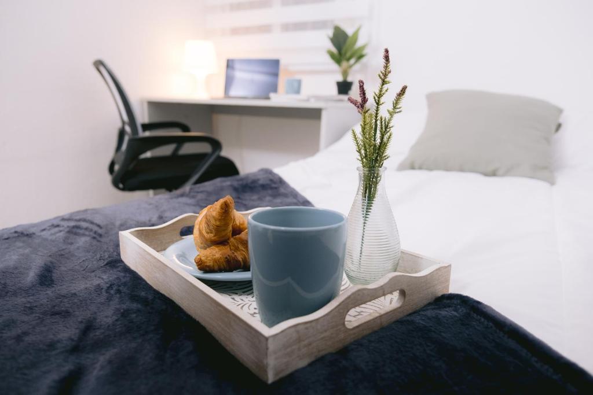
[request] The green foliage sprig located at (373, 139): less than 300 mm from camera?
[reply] no
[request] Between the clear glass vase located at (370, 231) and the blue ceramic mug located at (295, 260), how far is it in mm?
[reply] 141 mm
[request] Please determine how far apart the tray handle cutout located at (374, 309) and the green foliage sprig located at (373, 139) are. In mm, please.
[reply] 199 mm
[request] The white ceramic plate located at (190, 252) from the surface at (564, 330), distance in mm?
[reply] 480 mm
